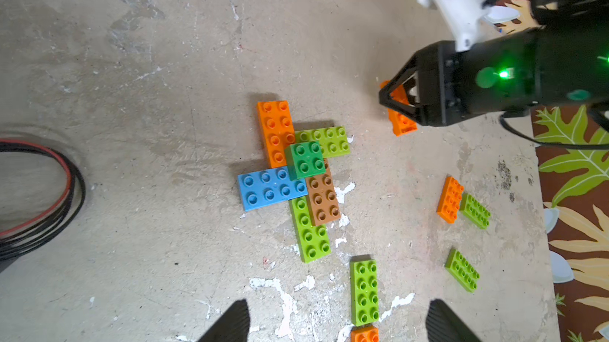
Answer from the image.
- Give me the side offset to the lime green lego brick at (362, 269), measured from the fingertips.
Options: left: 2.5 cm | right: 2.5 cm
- right: 2.5 cm
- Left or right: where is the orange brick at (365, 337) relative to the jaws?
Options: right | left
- right
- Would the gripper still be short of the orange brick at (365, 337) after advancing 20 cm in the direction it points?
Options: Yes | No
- No
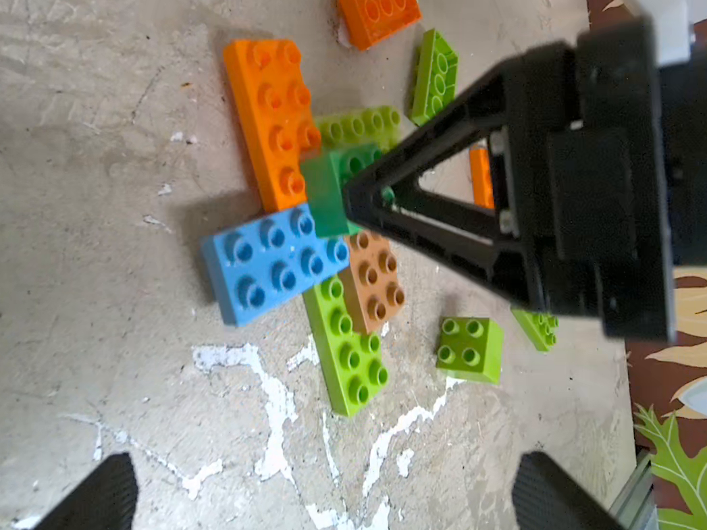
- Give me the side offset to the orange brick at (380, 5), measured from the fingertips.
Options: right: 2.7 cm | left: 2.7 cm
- right: 2.7 cm
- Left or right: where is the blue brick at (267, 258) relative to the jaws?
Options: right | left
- left
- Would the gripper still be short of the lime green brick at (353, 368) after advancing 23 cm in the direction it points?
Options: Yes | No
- No
